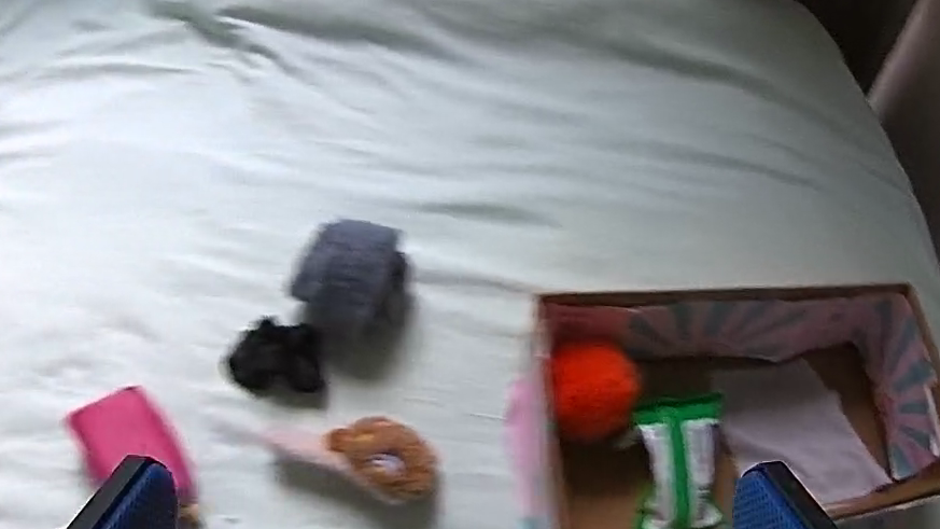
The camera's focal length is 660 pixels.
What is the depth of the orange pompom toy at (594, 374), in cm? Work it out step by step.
True size ≈ 6.8 cm
Edge pixels: (592, 339), (599, 439)
Apparent size = √((599 − 592)² + (439 − 339)²) = 100 px
Distance from the camera = focal length × true size ÷ apparent size = 660 × 6.8 ÷ 100 = 44.9 cm
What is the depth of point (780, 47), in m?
0.698
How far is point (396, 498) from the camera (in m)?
0.436
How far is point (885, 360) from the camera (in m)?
0.467
